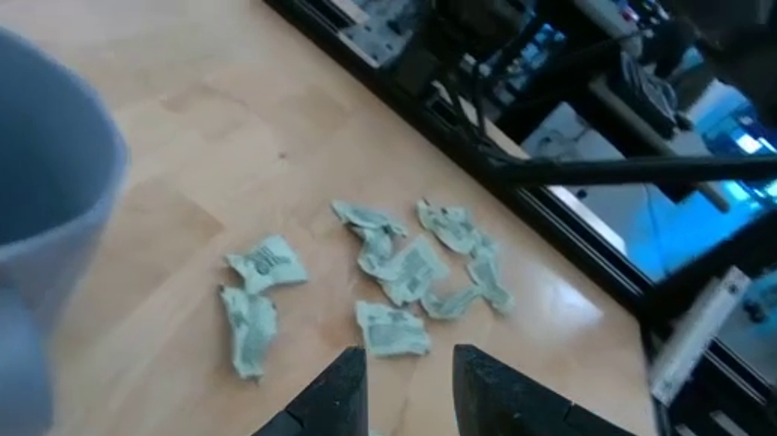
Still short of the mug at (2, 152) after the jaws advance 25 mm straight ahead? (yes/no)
yes
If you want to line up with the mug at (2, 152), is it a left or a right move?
Left, judging by the image.
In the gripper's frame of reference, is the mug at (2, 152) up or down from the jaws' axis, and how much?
You'd move 40 mm up.
